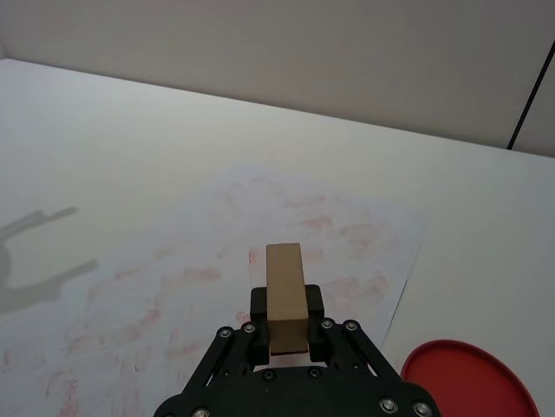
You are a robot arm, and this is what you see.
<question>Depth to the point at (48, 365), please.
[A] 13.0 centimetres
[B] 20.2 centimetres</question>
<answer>B</answer>
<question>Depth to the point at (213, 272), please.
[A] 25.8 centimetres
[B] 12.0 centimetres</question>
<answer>A</answer>
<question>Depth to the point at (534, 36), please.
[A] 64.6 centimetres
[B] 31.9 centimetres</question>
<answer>B</answer>
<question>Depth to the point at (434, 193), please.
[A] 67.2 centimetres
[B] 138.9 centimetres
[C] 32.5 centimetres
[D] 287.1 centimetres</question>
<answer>C</answer>
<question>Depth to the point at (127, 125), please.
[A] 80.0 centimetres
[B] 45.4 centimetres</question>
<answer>B</answer>
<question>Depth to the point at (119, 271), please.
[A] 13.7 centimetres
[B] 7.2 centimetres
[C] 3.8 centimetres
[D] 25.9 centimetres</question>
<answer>D</answer>
